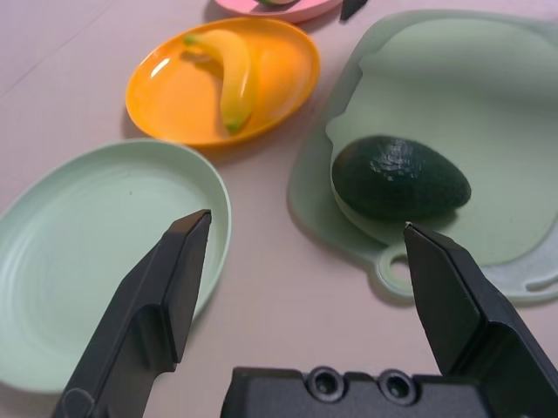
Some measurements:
The picture puts pixel <233, 97> at a depth of 0.323 m.
Relative to the camera, pixel <77, 246> is deeper than pixel <551, 306> by 0.070 m.
Ranking pixel <239, 60> and pixel <197, 171> by depth, the farther comes out as pixel <239, 60>.
Looking through the camera, pixel <136, 147> is about 0.302 m away.
The Euclidean distance from pixel <336, 252> to pixel <77, 246> measures 0.206 m.
The range from the camera to pixel <336, 252> is 0.246 m.
In the real scene, pixel <233, 97> and pixel <239, 60> are separated by 0.057 m, point to point.
